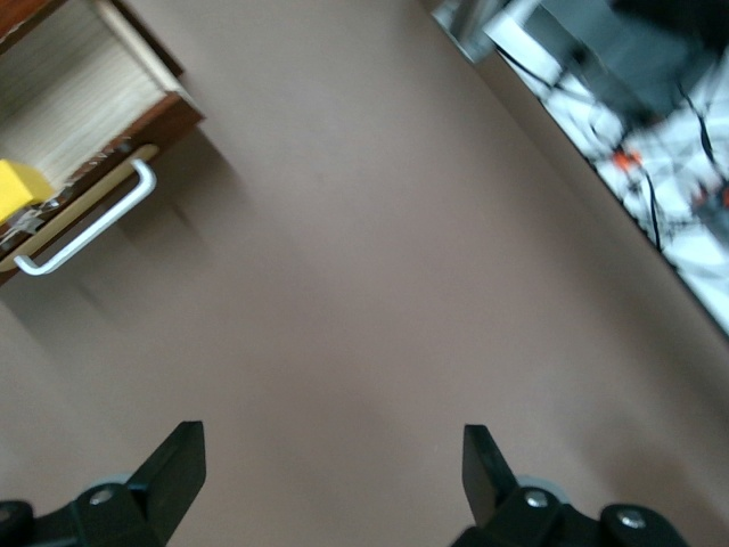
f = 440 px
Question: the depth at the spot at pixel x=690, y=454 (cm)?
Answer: about 62.0 centimetres

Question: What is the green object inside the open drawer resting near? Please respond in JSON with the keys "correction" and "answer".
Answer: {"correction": "The object in the drawer is yellow, not green.", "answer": "It is near the front of the drawer, by the side with the handle."}

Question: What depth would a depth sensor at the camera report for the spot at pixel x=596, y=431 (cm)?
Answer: about 61.8 centimetres

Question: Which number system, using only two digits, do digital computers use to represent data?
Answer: The binary system.

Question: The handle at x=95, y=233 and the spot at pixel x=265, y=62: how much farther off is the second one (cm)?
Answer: about 15.0 centimetres

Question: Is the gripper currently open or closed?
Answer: It is open.

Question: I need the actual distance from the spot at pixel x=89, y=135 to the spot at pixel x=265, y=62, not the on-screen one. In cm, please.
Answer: about 24.9 centimetres

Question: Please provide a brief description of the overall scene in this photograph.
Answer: The photograph looks down on a plain beige-brown surface, with two black gripper fingers visible along the bottom edge. At the upper left is an open wooden drawer, and at the upper right is a bright, blurry area containing dark cables and equipment.

